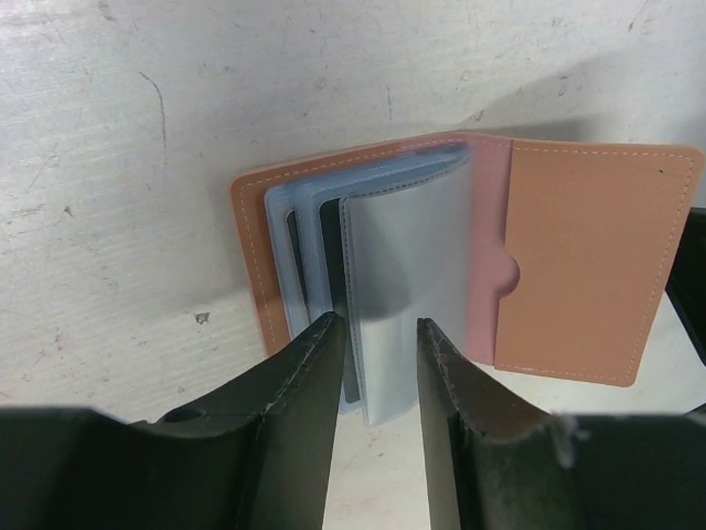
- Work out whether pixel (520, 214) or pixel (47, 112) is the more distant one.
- Pixel (520, 214).
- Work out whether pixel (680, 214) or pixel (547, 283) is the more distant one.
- Pixel (547, 283).
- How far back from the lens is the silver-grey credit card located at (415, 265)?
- 6.2 inches.
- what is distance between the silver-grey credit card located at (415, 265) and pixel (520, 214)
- 1.7 inches.
